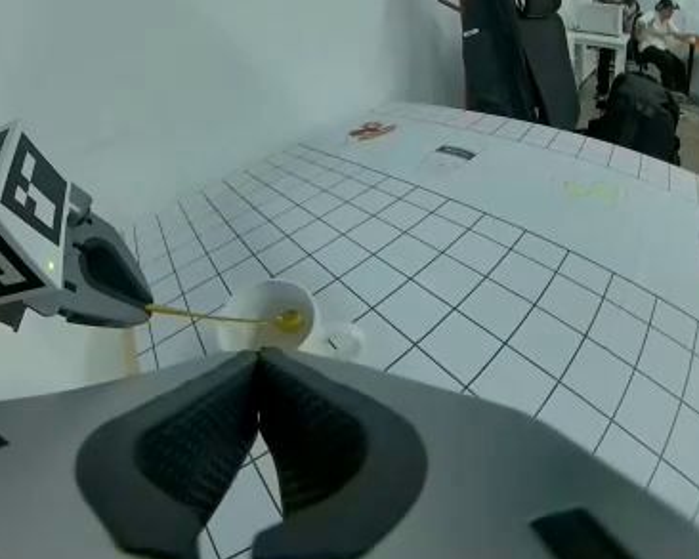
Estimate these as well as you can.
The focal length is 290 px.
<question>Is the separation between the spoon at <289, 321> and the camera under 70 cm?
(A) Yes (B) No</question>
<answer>A</answer>
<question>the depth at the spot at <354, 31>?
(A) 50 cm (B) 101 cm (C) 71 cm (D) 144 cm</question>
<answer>C</answer>
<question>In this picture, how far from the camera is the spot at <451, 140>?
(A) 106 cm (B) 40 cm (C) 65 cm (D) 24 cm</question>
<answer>C</answer>
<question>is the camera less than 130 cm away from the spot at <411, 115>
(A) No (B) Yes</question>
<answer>B</answer>
